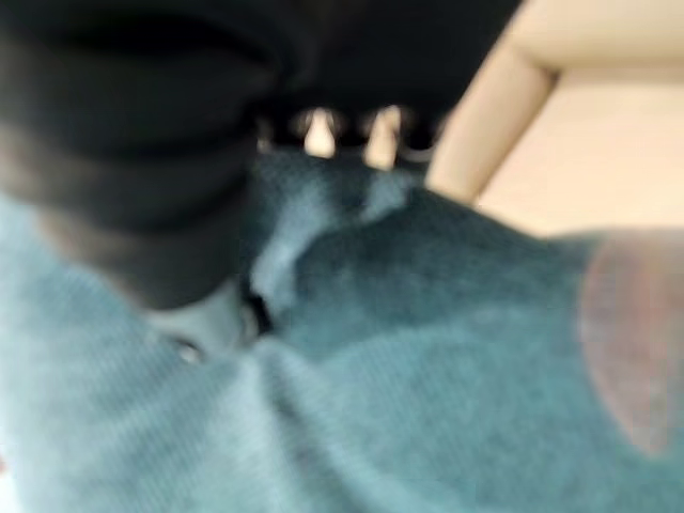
What's the z-distance of the spot at pixel (181, 399) from the camera? -> About 4.3 in
distance the spot at pixel (472, 387) and the spot at pixel (271, 135) -> About 3.7 in
Please report the distance between the lens and the spot at pixel (230, 374). -> About 4.3 in
